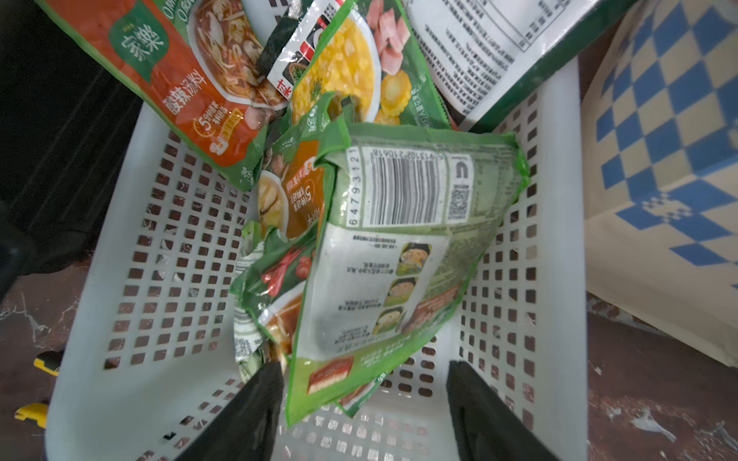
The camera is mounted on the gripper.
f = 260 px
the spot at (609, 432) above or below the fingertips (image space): Below.
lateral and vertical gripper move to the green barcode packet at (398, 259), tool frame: 15 mm right; 25 mm up.
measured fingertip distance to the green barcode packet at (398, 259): 44 mm.
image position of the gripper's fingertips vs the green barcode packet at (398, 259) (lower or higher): Lower.
